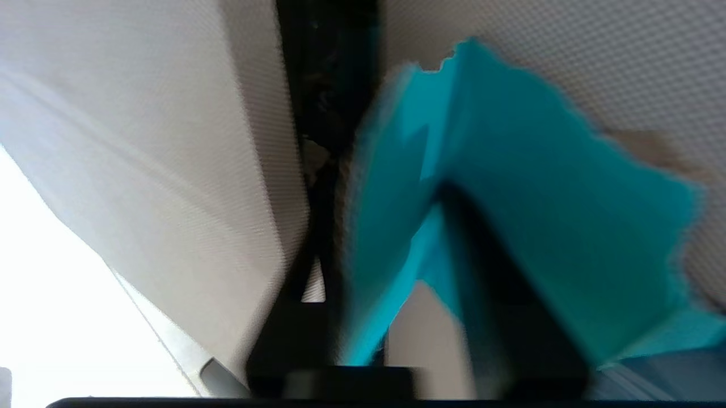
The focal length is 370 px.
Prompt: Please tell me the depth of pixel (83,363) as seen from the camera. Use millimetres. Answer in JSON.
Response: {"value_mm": 684}

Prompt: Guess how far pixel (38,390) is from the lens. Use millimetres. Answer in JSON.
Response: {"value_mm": 635}

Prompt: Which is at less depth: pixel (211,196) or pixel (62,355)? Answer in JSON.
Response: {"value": "pixel (211,196)"}

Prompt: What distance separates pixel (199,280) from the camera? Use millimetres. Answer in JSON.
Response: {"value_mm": 243}

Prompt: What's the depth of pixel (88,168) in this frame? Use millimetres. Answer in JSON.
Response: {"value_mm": 231}

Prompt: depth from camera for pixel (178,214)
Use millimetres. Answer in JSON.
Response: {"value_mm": 187}

